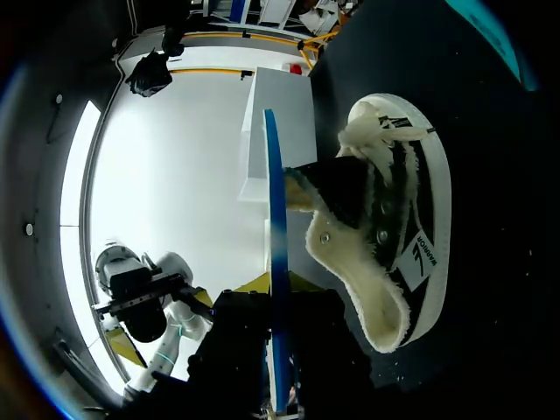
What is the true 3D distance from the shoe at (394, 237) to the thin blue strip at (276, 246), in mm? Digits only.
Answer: 75
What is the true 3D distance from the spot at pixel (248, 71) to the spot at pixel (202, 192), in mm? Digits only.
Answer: 1023
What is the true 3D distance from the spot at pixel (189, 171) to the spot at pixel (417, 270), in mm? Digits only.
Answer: 1587
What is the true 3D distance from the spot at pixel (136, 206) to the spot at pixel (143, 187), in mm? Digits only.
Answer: 178
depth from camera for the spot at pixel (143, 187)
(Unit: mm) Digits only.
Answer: 1255
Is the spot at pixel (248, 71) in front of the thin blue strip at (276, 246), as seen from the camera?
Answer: No.
